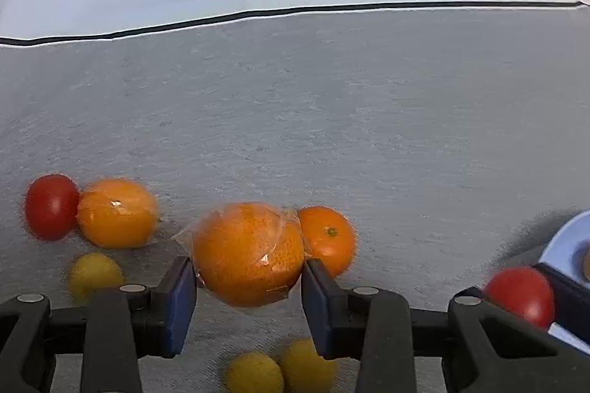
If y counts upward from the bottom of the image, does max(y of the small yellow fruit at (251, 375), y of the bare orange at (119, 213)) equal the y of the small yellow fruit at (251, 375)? no
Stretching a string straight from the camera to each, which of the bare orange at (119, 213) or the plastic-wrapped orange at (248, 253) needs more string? the bare orange
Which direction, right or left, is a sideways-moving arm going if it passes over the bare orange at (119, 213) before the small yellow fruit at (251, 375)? right
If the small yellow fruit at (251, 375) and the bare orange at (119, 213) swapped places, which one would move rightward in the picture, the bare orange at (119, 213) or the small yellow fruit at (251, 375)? the bare orange
